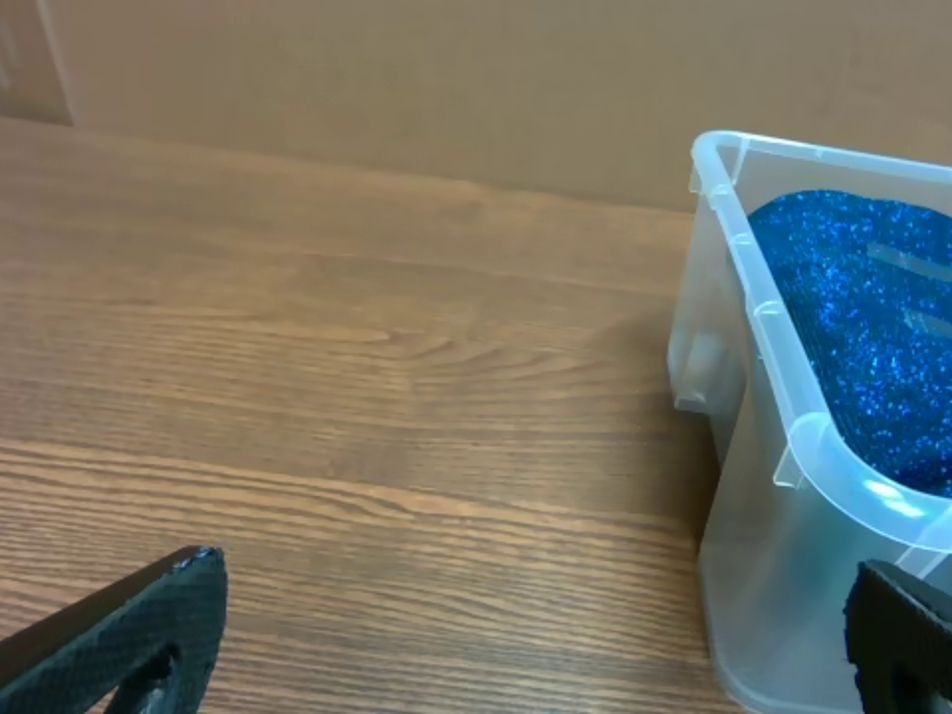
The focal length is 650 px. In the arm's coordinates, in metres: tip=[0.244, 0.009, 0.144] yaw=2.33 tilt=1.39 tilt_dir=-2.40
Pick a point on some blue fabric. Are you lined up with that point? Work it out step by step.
Blue fabric: pixel (929, 338)
Going straight down, the gripper lands: below the image
Gap right in the image ≈ 0.142 m
Gap up in the image ≈ 0.129 m
Image right, in the arm's axes = (cos(yaw), sin(yaw)) = (cos(2.33), sin(2.33)) = (-0.688, 0.725)
Image up, in the arm's axes = (-sin(yaw), cos(yaw)) = (-0.725, -0.688)
Move = gap right × image right + gap up × image up = 0.142 × (-0.688, 0.725) + 0.129 × (-0.725, -0.688) = (-0.191, 0.014) m
Target = tip + move = (0.244, 0.009) + (-0.191, 0.014) = (0.053, 0.023) m
Length of the move = √((-0.191)² + 0.014²) = 0.192 m
Lined up (within 0.02 m)? 0.192 ≥ 0.02, so no
